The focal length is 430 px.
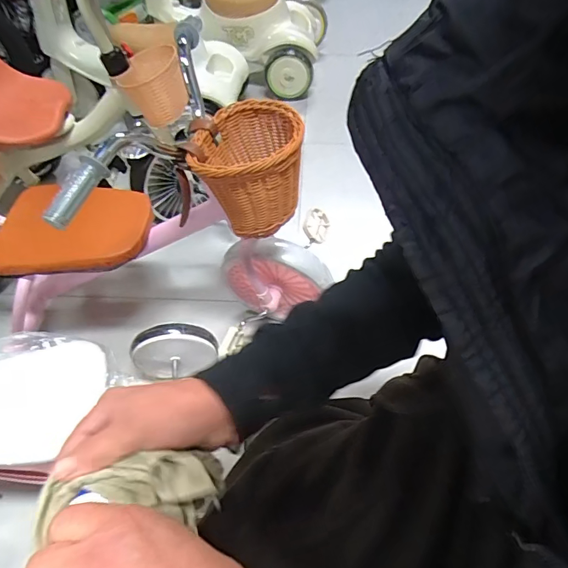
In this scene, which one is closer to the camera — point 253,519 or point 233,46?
point 253,519

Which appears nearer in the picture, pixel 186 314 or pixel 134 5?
pixel 186 314

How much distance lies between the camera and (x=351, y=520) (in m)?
0.33

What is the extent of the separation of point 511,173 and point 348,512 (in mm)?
296

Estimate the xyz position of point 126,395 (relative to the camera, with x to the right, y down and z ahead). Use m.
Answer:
(-0.109, 0.077, 0.297)

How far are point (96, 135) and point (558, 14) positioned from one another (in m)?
0.94

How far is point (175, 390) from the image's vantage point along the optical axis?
296 millimetres

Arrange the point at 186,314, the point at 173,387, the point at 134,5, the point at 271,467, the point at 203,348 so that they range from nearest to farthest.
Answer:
the point at 173,387 < the point at 271,467 < the point at 203,348 < the point at 186,314 < the point at 134,5

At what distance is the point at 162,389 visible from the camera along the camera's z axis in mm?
296

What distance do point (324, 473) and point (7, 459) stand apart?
370 mm

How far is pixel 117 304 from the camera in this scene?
3.113ft

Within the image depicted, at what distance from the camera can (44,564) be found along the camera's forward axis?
23.0 centimetres

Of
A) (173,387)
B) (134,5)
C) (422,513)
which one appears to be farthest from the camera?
(134,5)

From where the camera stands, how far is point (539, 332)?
15.0 centimetres

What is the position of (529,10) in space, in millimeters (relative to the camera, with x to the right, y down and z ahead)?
(76, -84, 132)

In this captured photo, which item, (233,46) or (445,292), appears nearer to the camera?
(445,292)

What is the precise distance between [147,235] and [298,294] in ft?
1.01

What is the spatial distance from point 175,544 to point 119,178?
969 millimetres

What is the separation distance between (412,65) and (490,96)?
3.3cm

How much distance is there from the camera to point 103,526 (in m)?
0.23

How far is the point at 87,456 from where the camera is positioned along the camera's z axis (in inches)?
10.58

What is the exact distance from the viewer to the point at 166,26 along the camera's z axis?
1.22 meters

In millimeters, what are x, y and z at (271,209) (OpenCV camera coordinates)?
(-17, -102, 594)
